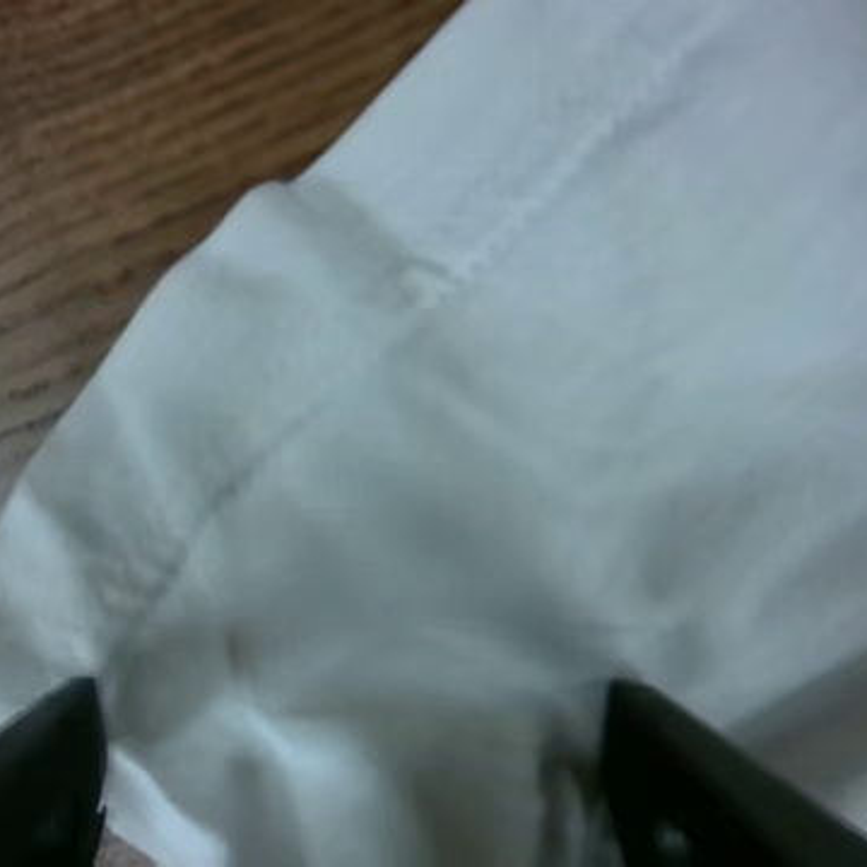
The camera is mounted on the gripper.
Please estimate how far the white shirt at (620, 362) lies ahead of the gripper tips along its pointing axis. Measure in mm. 13mm along the approach axis.
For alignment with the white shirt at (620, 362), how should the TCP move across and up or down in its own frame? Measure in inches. You'd move 1.1in right and 1.6in up.
